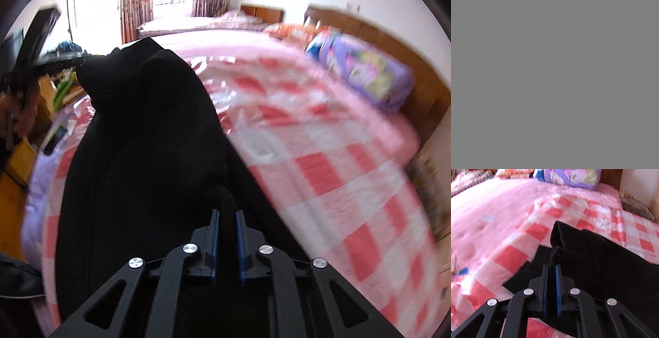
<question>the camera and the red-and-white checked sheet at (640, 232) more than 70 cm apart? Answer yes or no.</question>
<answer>no</answer>
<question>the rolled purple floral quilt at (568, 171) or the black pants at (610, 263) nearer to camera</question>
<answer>the black pants</answer>
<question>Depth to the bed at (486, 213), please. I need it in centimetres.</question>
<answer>56.6 cm</answer>
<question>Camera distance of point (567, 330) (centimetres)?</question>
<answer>15.5 cm</answer>
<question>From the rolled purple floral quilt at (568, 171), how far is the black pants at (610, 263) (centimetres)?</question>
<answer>104.7 cm</answer>
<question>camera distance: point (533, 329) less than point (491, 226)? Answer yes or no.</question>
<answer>yes</answer>
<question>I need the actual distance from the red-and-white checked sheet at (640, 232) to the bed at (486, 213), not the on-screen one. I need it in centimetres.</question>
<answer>75.9 cm</answer>
